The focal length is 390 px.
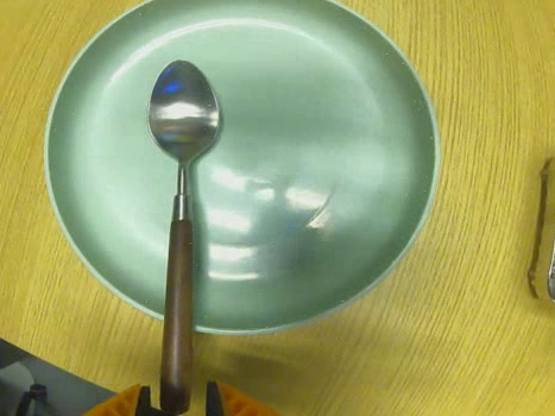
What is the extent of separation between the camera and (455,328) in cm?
20.3

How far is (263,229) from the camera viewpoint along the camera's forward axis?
0.673 ft

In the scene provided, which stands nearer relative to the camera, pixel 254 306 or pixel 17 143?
pixel 254 306

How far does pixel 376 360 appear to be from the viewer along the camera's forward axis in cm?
20.0

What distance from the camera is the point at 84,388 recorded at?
94.2cm

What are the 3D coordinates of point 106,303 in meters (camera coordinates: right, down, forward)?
(-0.097, 0.064, 0.203)

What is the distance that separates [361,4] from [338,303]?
0.718 ft

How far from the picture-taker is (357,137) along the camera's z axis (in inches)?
8.29

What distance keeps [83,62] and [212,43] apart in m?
0.077

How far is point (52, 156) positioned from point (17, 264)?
0.089 metres

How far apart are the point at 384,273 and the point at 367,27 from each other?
149 millimetres

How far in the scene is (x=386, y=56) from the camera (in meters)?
0.197

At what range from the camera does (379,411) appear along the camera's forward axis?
7.69 inches

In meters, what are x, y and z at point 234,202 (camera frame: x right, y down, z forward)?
(-0.023, -0.003, 0.207)

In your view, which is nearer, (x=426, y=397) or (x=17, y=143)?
(x=426, y=397)

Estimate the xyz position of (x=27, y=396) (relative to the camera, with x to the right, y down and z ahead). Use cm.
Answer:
(-75.5, 69.3, 90.9)

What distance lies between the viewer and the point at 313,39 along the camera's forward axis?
214mm

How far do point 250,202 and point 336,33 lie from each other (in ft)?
0.413

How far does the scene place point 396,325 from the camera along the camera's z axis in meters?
0.203

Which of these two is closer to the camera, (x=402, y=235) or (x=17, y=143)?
(x=402, y=235)

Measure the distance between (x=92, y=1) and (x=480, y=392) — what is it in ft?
1.342
